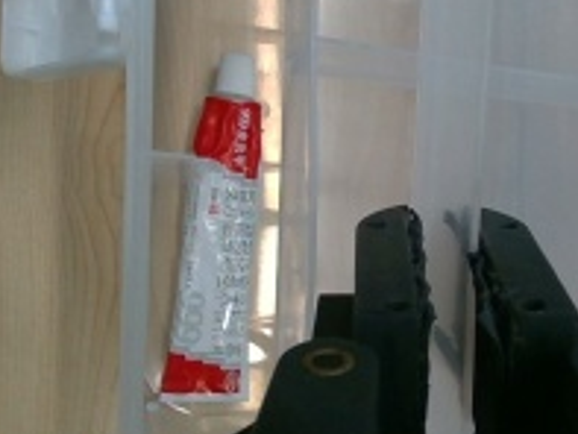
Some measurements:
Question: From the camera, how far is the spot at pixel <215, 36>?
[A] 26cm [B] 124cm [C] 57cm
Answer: [A]

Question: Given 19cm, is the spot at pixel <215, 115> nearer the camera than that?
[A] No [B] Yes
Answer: [A]

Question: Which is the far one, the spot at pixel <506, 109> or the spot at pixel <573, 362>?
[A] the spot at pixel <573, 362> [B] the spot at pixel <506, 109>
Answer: [B]

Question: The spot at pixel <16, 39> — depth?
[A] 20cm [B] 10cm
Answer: [A]

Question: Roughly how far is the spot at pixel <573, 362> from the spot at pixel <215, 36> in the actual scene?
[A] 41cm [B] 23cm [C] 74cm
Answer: [B]

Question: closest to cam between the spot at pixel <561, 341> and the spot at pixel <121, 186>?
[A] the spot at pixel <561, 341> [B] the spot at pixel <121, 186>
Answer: [A]

